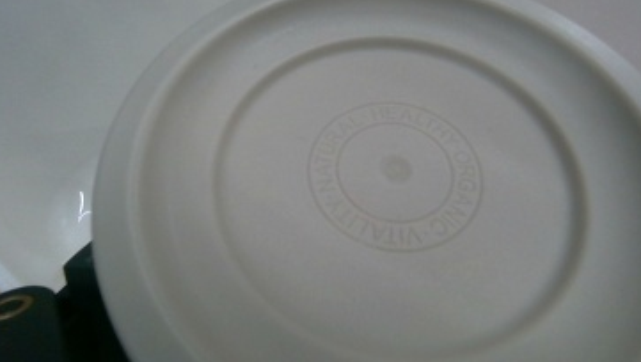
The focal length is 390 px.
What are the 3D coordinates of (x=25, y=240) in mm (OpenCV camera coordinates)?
(-91, 18, 121)

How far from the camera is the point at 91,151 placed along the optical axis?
14.5cm

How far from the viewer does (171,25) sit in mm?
146

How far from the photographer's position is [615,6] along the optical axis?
3.79 inches

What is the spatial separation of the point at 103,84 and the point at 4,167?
1.57 inches

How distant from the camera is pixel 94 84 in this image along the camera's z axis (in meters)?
0.133

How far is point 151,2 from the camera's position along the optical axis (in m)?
0.136

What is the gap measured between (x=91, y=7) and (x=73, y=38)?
11mm

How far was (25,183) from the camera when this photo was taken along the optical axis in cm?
12.6

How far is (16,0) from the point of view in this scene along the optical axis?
104 millimetres

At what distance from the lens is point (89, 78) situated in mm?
131

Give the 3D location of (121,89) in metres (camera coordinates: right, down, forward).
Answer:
(-0.073, -0.034, 0.143)

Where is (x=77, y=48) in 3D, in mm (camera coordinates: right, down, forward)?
(-77, -42, 123)

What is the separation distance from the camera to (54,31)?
0.377ft
